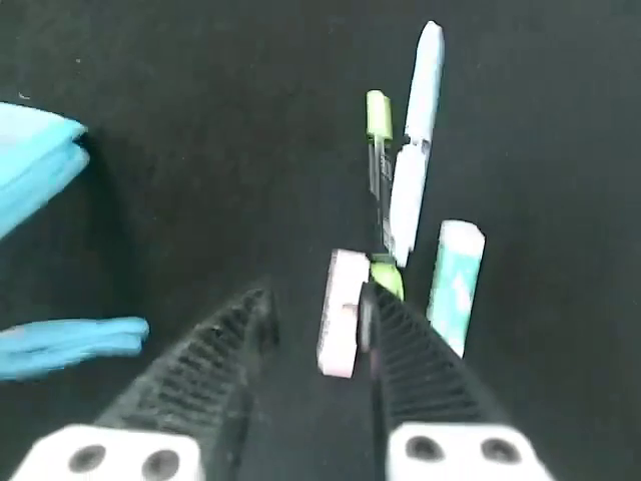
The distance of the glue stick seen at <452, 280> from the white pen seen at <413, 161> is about 3 inches.
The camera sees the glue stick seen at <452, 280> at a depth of 10 inches.
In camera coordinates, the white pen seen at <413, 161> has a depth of 10 inches.
